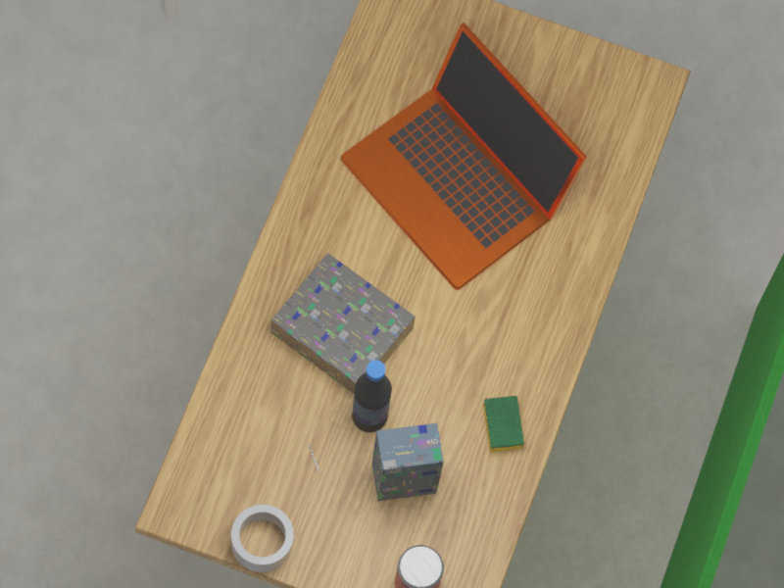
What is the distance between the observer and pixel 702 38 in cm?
575.1

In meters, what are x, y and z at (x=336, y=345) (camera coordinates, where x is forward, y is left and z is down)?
(4.412, 0.092, 0.085)

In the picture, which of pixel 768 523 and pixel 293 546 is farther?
pixel 768 523

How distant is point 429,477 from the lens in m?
4.299

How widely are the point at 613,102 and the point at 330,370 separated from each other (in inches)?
28.28

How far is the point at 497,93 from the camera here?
14.770ft

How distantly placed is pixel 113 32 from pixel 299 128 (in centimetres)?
45.6

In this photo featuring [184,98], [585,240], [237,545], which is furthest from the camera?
[184,98]

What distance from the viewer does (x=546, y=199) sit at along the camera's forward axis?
4.545 metres

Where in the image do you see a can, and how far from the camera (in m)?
[419,568], 4.228 m

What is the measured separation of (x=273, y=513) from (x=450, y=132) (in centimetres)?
76.3

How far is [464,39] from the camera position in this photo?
14.759ft

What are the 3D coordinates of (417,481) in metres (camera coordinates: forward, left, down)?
(4.310, -0.042, 0.305)

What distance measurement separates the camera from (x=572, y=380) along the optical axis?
14.680 feet

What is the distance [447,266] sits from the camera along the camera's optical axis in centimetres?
452.6

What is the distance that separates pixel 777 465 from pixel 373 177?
1286 millimetres

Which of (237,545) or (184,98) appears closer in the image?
(237,545)

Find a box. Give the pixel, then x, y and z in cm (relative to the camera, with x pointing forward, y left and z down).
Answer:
[407,462], at (422.6, -2.4, 26.8)

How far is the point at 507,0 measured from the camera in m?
5.760
